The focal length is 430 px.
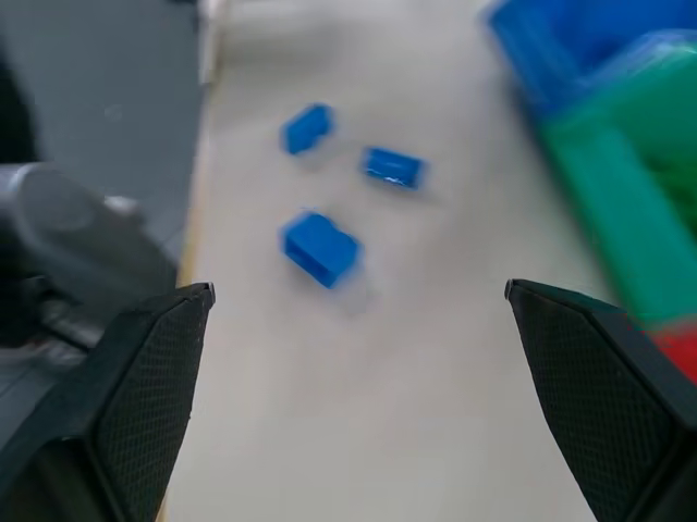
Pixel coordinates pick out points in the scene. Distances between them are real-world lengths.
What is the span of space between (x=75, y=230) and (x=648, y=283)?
0.379 meters

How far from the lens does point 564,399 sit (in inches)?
3.06

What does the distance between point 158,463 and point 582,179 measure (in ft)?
0.705

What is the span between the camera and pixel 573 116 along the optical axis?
0.216 meters

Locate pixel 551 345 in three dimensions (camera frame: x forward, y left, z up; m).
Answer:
(0.083, -0.040, -0.017)

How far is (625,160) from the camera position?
19.5cm

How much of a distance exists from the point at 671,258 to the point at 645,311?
0.024 meters

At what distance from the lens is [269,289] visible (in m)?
0.196

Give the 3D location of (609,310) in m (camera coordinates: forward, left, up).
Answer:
(0.075, -0.047, -0.009)

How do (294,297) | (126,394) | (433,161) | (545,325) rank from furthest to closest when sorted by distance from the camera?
1. (433,161)
2. (294,297)
3. (545,325)
4. (126,394)

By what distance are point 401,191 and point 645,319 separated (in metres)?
0.128

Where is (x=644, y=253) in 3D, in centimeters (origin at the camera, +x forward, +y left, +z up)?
(17.9, -12.7, 0.3)

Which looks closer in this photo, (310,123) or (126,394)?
(126,394)

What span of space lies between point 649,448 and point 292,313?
0.147 metres

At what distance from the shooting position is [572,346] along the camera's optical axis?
7.6cm

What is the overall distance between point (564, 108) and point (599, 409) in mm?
199

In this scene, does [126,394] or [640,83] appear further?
[640,83]

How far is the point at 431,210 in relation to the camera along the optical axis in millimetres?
232

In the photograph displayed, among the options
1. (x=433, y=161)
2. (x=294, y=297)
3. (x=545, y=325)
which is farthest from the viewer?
(x=433, y=161)

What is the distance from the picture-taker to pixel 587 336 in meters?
0.072

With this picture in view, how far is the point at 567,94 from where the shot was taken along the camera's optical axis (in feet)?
0.731

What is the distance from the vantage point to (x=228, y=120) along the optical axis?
25.8 cm
